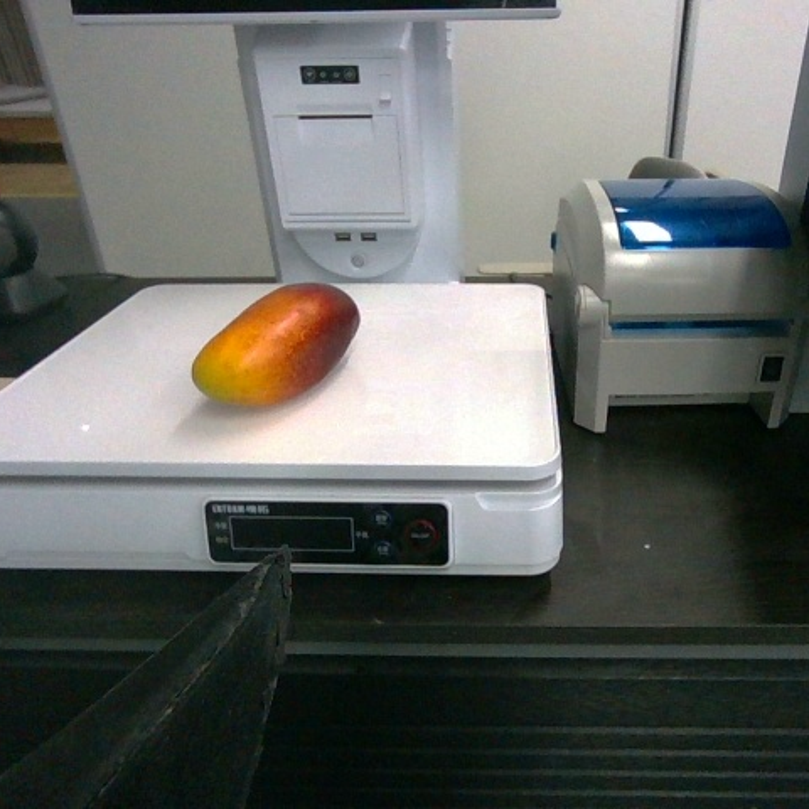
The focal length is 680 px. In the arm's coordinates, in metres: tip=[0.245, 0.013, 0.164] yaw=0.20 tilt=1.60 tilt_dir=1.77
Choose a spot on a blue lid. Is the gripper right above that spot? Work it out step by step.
Blue lid: at (686, 302)
Spot straight below the gripper: below the image
Error right in the image ≈ 0.127 m
Error up in the image ≈ 0.403 m
Image right, in the arm's axes = (cos(yaw), sin(yaw)) = (cos(0.20), sin(0.20)) = (0.980, 0.199)
Image up, in the arm's axes = (-sin(yaw), cos(yaw)) = (-0.199, 0.980)
Move = error right × image right + error up × image up = 0.127 × (0.980, 0.199) + 0.403 × (-0.199, 0.980) = (0.044, 0.420) m
Target = tip + move = (0.245, 0.013) + (0.044, 0.420) = (0.289, 0.433) m
Length of the move = √(0.044² + 0.420²) = 0.422 m
Lined up (within 0.02 m)? 0.422 ≥ 0.02, so no
